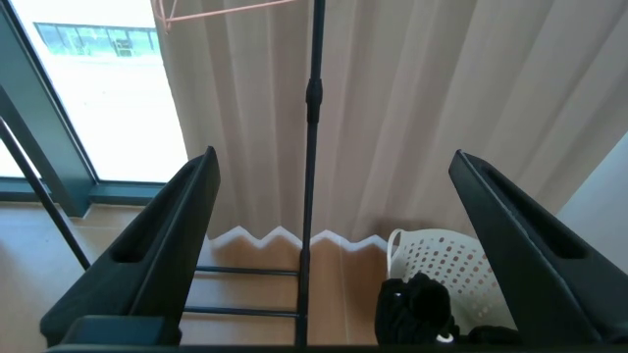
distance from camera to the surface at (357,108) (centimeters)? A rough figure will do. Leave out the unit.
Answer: 97
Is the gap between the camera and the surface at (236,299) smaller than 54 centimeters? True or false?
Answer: False
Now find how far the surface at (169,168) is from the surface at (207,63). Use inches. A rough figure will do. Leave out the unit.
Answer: 29
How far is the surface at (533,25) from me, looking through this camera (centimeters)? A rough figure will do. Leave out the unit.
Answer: 76
